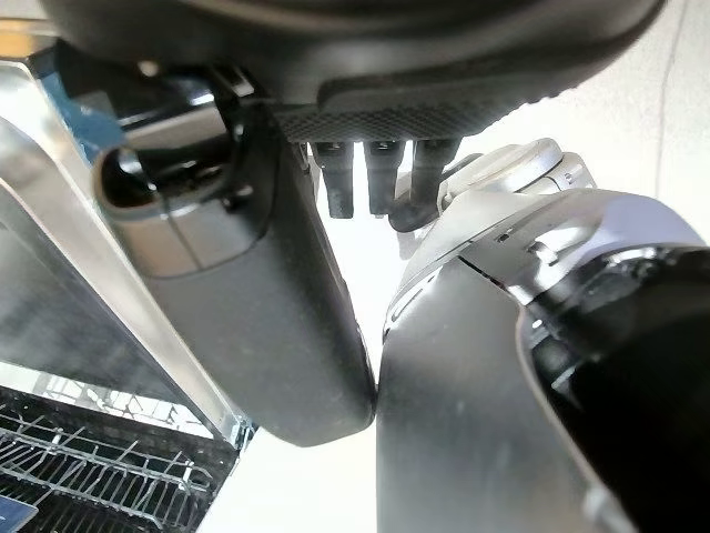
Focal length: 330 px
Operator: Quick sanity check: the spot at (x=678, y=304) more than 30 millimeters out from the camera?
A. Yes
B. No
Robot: A. Yes
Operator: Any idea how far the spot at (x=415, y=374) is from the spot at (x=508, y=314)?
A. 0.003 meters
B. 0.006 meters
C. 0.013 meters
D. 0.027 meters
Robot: D. 0.027 meters
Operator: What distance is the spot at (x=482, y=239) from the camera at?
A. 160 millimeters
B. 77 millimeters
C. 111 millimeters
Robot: C. 111 millimeters
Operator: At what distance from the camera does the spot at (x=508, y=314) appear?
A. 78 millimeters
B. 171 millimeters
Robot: A. 78 millimeters
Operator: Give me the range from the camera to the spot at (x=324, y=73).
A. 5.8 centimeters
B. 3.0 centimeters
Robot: A. 5.8 centimeters
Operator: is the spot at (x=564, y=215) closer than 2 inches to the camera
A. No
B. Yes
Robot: A. No
